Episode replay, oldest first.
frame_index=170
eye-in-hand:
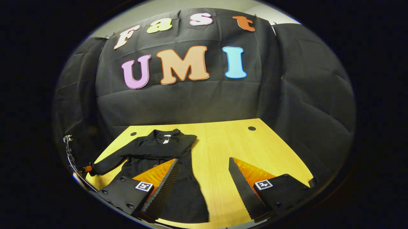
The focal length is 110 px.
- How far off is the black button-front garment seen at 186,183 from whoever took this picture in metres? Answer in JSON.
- {"result_m": 0.309}
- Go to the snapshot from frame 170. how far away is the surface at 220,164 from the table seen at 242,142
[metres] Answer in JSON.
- {"result_m": 0.196}
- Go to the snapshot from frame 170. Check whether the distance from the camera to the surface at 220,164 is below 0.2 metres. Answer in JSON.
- {"result": false}
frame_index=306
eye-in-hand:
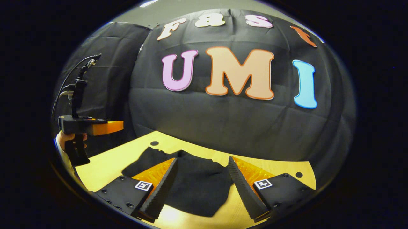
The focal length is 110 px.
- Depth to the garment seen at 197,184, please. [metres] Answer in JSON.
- {"result_m": 0.301}
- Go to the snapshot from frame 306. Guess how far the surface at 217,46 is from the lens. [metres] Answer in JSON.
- {"result_m": 0.422}
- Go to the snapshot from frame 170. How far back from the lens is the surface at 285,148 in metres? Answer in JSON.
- {"result_m": 0.405}
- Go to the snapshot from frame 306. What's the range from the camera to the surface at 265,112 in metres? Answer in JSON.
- {"result_m": 0.439}
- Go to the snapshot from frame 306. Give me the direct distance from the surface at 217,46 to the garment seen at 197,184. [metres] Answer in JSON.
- {"result_m": 0.739}
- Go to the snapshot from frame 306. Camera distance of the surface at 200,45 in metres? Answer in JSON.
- {"result_m": 0.456}
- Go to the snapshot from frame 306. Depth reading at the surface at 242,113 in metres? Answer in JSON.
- {"result_m": 0.487}
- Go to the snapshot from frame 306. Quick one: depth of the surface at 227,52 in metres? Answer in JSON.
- {"result_m": 0.416}
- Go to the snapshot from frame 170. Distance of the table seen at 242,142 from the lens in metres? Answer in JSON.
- {"result_m": 0.516}
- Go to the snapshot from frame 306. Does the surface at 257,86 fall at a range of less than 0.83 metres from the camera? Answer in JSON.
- {"result": true}
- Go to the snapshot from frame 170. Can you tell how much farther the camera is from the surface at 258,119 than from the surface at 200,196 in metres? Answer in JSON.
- {"result_m": 0.505}
